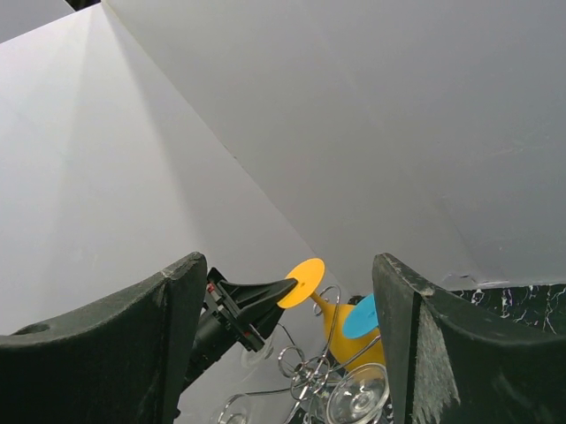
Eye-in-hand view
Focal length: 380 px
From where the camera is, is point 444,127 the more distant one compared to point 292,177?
no
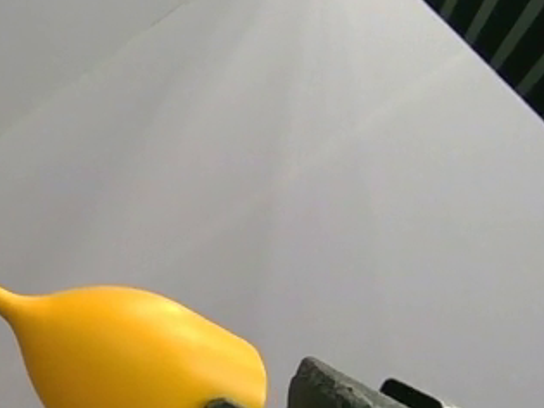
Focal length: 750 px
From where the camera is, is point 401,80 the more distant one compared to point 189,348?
yes
